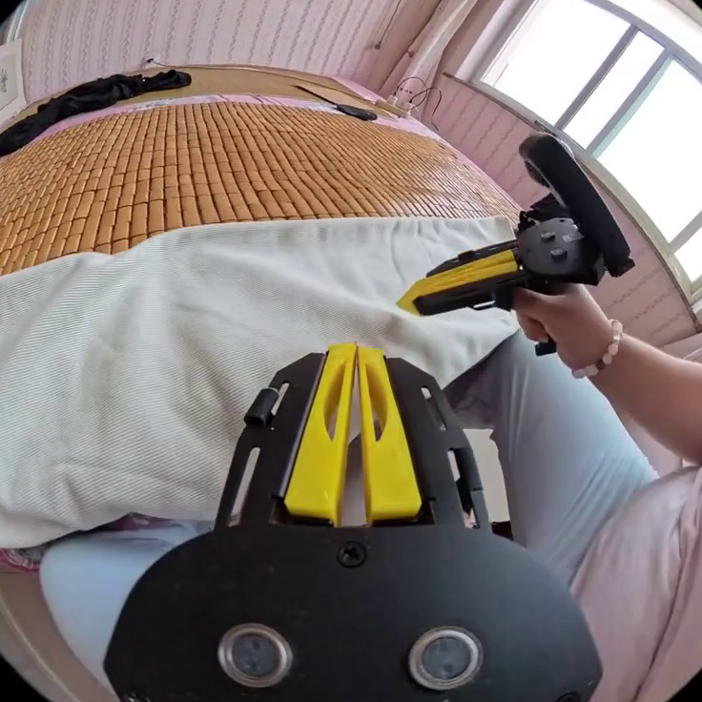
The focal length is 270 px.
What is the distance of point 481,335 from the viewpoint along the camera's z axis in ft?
1.111

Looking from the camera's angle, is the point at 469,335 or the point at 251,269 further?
the point at 469,335

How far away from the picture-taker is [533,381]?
0.333m

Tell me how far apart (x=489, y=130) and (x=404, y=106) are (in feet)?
2.147

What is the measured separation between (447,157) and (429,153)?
0.400ft

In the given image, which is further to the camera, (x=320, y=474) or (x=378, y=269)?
(x=378, y=269)

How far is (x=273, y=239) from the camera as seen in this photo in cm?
28.9

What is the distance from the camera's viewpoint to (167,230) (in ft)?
0.878

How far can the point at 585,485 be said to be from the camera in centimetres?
20.3

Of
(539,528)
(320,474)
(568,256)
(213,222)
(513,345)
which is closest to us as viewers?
(320,474)

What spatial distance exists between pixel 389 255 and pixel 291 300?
0.561ft

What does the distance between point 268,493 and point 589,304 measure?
24.0cm

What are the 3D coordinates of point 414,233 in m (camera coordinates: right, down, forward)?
(0.102, -0.191, 0.404)

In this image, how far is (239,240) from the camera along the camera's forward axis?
268 millimetres

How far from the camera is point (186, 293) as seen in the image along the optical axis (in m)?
0.214

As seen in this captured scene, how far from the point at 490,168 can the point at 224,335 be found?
1893mm

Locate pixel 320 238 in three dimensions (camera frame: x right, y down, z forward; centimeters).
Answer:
(-3.8, -13.9, 31.7)

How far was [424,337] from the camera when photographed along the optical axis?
295 mm

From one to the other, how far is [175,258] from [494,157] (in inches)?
74.38

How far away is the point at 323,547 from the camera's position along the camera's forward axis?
48 mm

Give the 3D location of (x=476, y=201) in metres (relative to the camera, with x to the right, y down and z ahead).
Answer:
(0.386, -0.462, 0.699)

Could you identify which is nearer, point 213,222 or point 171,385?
point 171,385

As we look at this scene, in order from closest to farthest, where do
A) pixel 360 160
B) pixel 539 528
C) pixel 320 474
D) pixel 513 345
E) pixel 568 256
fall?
pixel 320 474, pixel 568 256, pixel 539 528, pixel 513 345, pixel 360 160
